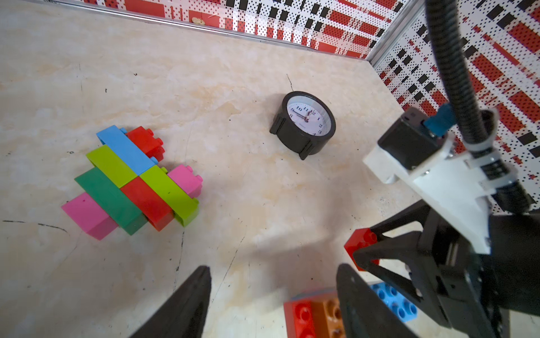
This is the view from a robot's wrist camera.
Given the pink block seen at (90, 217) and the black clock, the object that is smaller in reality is the pink block.
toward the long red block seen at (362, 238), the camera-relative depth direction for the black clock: closer
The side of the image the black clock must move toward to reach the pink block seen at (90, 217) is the left.
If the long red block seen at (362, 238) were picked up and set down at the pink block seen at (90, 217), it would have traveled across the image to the left.
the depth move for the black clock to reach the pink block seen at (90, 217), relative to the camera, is closer
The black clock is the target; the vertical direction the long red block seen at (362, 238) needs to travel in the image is up.
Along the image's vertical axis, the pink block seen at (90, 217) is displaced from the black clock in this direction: down.
